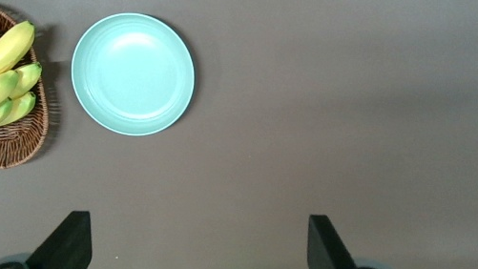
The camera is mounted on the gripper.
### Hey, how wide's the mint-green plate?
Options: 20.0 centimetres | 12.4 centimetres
20.0 centimetres

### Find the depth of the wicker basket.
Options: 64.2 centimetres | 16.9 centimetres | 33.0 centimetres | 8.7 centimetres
64.2 centimetres

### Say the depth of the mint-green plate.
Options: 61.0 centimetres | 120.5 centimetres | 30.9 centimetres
61.0 centimetres

